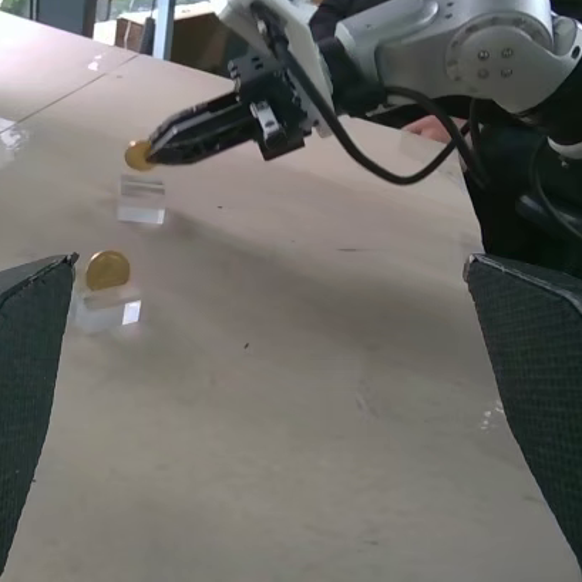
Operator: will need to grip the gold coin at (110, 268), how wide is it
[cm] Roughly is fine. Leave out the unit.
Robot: 2
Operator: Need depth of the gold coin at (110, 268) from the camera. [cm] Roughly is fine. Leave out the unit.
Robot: 28
